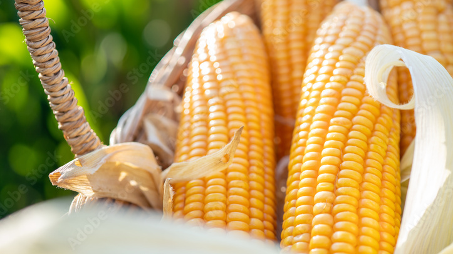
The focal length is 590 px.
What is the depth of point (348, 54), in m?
0.283
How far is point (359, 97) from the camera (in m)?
0.268
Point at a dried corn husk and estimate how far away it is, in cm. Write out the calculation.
Location: (136, 174)
Endpoints: (51, 179), (232, 161)
Apparent size = √((232 - 51)² + (179 - 161)²) = 182 px
Actual size ≈ 8.3 cm
Depth = focal length × actual size / apparent size = 590 × 8.3 / 182 = 26.9 cm
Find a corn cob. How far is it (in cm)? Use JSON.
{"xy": [343, 146], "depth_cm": 25.4}
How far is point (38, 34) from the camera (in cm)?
24.7
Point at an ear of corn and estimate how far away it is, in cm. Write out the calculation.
Location: (218, 119)
Endpoints: (228, 14), (230, 230)
Apparent size = √((230 - 228)² + (230 - 14)²) = 216 px
Actual size ≈ 10.8 cm
Depth = focal length × actual size / apparent size = 590 × 10.8 / 216 = 29.5 cm
